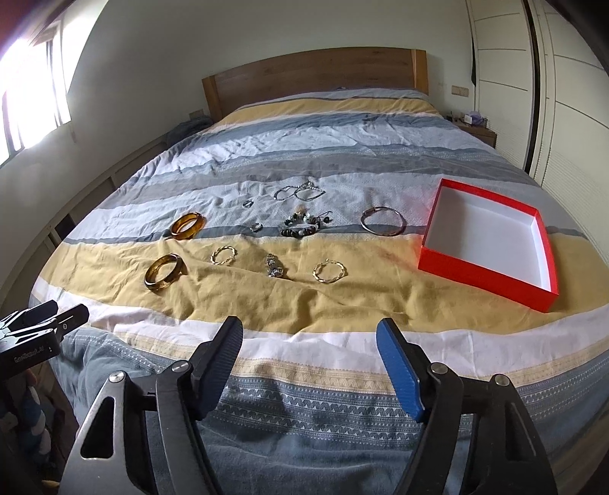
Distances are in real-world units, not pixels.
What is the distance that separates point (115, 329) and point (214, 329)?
191 mm

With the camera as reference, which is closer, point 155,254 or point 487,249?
point 487,249

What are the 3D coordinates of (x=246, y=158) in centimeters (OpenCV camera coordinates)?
(-20.7, -32.9, 69.6)

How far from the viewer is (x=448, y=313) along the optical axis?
8.55 inches

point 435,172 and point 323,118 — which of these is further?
point 323,118

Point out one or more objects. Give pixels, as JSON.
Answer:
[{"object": "wardrobe", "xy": [563, 114]}]

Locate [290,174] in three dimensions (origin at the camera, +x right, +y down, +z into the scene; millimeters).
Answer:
(-46, -196, 520)

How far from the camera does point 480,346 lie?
17.7 cm

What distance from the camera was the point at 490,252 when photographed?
0.268 m

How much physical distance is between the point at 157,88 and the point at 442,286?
8.070 ft

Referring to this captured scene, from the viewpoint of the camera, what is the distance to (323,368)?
0.628 feet

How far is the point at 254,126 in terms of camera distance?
3.732 ft

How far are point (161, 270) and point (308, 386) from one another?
1.002ft

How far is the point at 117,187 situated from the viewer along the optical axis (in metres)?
1.264

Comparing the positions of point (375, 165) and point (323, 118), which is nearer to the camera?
point (375, 165)

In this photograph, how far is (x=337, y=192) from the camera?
1.417 ft

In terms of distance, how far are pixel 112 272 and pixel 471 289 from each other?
61.9cm

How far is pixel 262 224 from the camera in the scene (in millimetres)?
390
